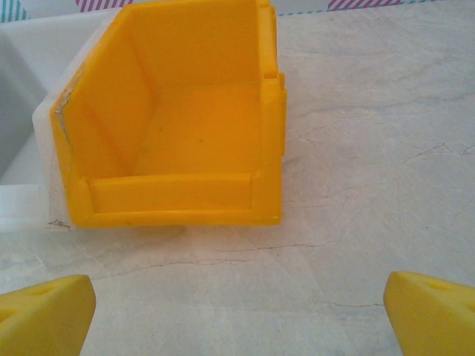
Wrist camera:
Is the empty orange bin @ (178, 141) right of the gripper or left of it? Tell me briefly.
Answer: Should be left.
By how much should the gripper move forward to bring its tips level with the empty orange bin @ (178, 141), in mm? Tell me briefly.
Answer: About 160mm along the axis.
